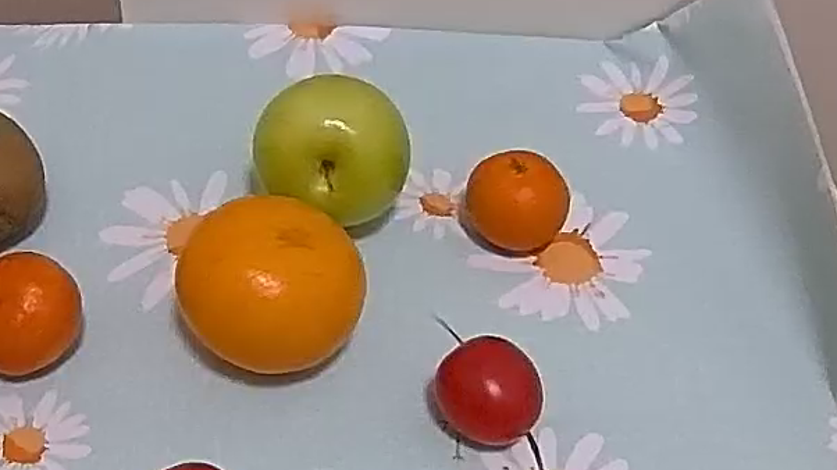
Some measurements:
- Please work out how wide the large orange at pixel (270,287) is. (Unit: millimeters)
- 58 mm
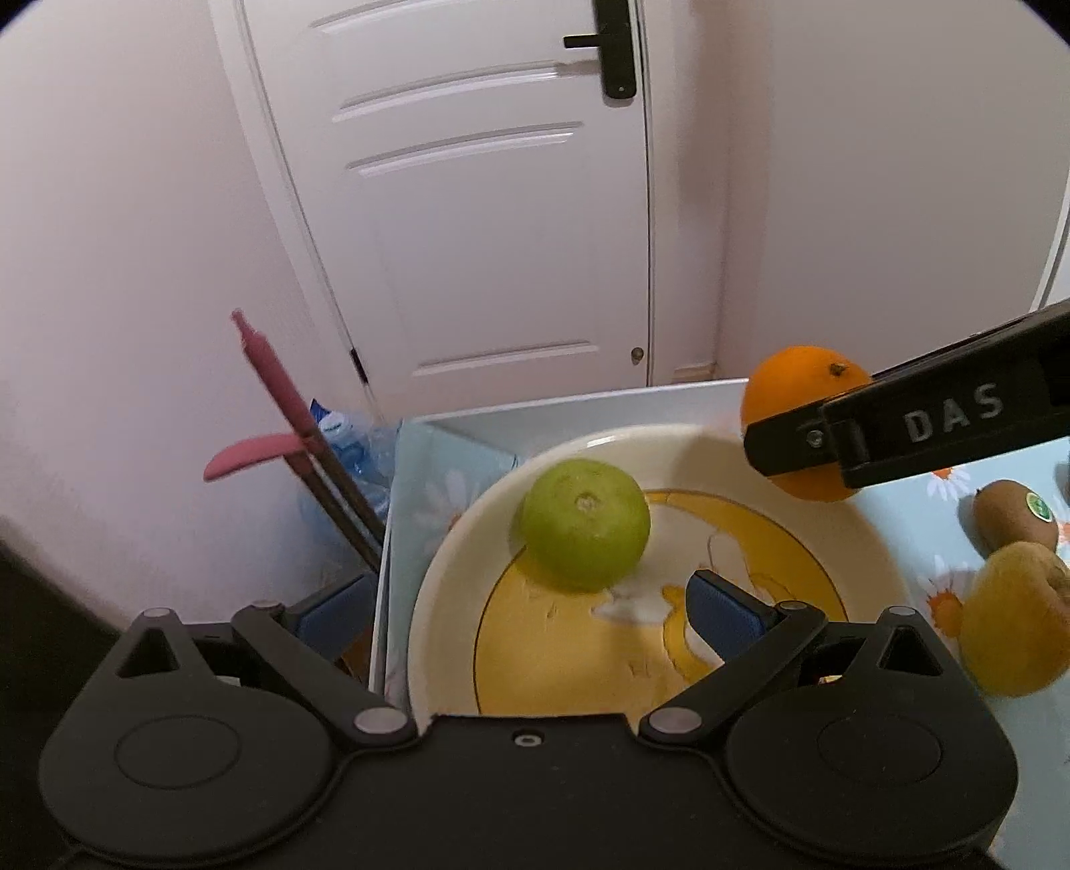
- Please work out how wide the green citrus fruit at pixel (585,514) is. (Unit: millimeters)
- 53 mm
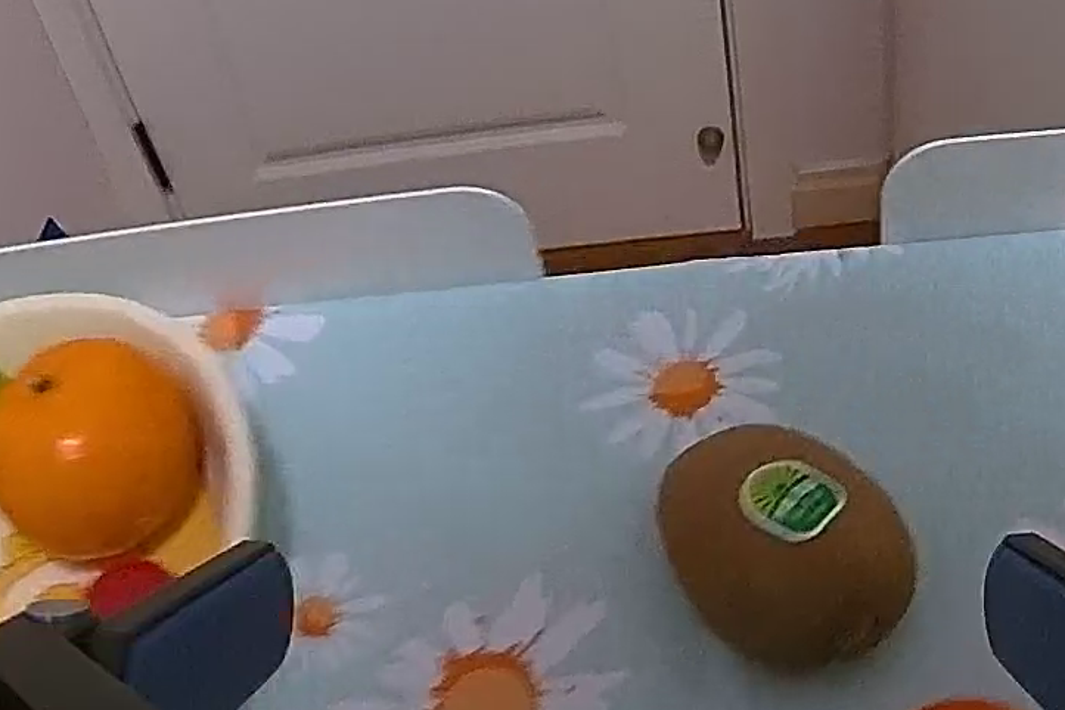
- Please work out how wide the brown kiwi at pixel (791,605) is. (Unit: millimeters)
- 48 mm
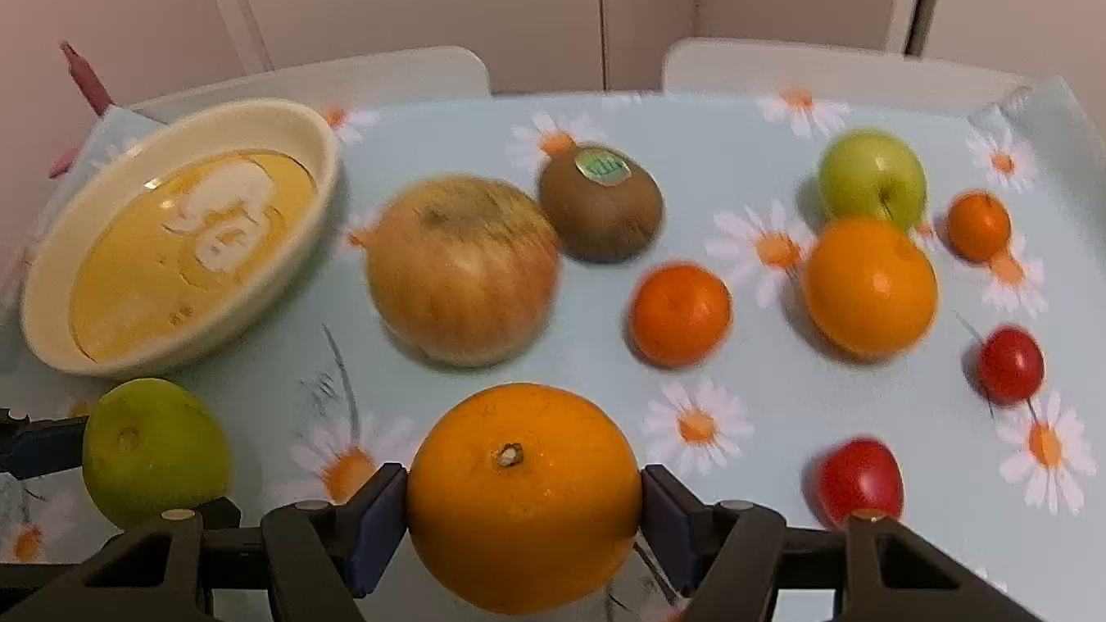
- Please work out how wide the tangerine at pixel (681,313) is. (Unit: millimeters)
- 41 mm
